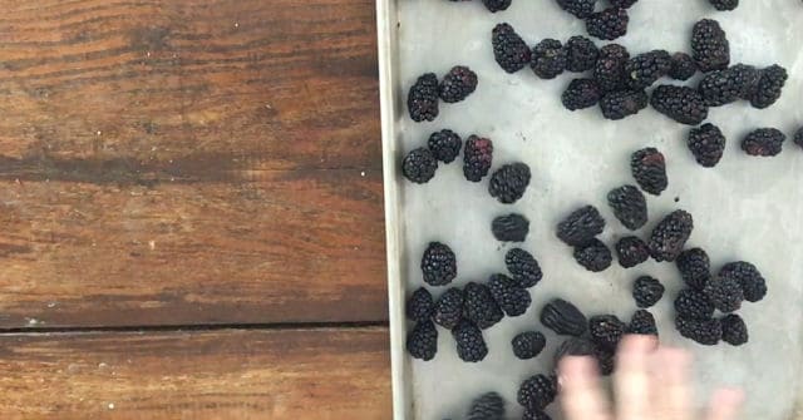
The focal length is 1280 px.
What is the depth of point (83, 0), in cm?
62.6
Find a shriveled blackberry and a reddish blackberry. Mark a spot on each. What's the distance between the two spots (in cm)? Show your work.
Shriveled blackberry: at (679, 104), depth: about 59.0 cm
Reddish blackberry: at (510, 48), depth: about 58.8 cm
Offset across the image: about 8.3 cm
Depth offset = 59.0 - 58.8 = 0.2 cm
Total distance = sqrt(offset across the image^2 + depth offset^2) = sqrt(8.3^2 + 0.2^2) = 8.3 cm
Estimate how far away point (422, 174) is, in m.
0.594
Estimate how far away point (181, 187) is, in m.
0.639
